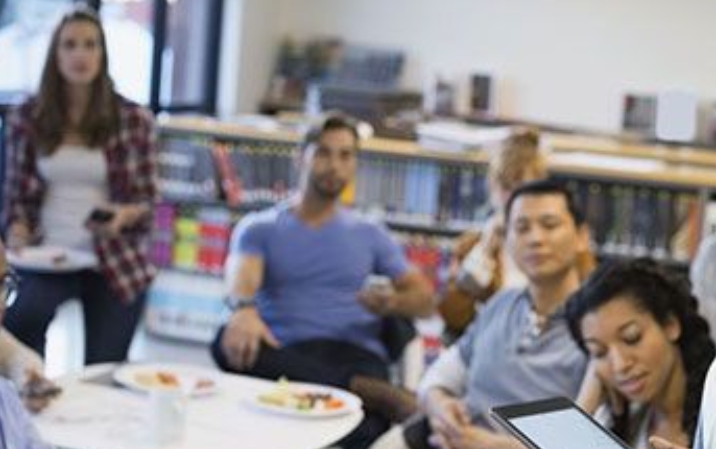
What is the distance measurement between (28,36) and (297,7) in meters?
2.96

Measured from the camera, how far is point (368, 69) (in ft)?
36.8

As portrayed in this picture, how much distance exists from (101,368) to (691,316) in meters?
1.76

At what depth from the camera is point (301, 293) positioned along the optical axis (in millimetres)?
5416

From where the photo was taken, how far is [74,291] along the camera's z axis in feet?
18.1

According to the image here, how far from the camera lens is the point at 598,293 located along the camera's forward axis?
327 centimetres

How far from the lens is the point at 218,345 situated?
17.4 ft

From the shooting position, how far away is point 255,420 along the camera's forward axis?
404 centimetres

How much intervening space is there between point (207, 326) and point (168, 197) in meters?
0.69

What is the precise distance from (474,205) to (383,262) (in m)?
2.33

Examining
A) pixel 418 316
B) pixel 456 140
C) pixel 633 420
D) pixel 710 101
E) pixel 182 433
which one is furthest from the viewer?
pixel 710 101

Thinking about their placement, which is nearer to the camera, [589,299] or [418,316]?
[589,299]

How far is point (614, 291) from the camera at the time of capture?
323 centimetres

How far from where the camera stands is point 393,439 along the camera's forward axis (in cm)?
427

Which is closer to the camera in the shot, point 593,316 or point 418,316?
point 593,316

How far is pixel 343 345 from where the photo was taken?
5.37 metres

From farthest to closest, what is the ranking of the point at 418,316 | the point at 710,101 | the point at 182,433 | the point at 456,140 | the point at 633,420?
the point at 710,101, the point at 456,140, the point at 418,316, the point at 182,433, the point at 633,420

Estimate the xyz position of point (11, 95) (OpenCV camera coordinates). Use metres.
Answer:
(-1.78, -0.67, 8.75)

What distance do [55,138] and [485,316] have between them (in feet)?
6.53

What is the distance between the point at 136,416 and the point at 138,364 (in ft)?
1.62

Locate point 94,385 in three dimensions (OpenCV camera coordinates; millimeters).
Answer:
(-660, 406, 4220)

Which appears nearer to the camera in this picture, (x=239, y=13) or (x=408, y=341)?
(x=408, y=341)

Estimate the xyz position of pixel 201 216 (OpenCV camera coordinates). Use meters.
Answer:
(-0.79, -0.04, 8.43)
